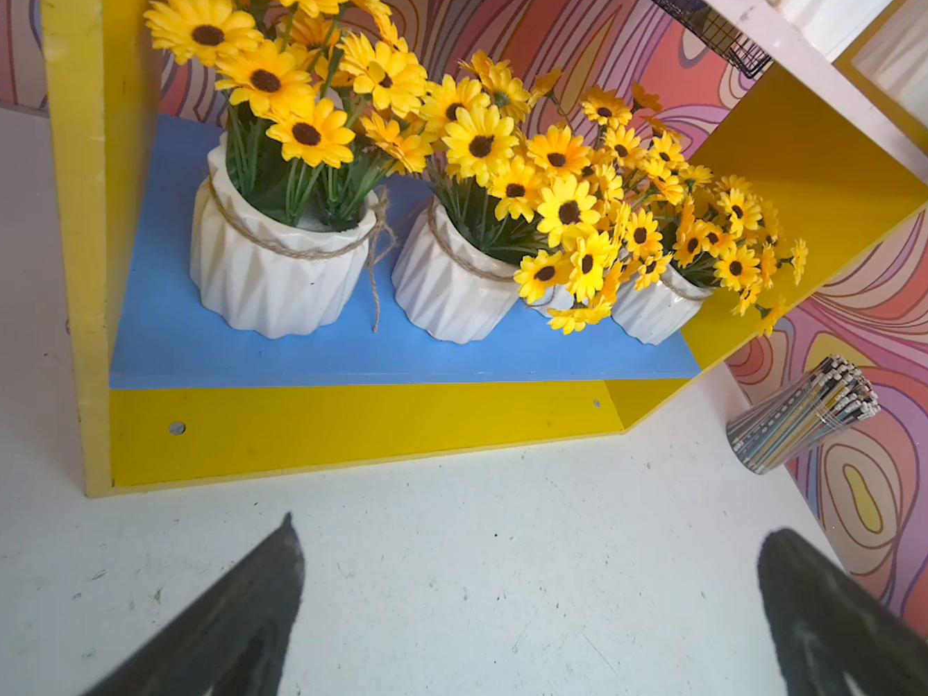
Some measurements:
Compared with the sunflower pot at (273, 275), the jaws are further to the right in the image.
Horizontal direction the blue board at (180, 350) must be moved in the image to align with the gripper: right.
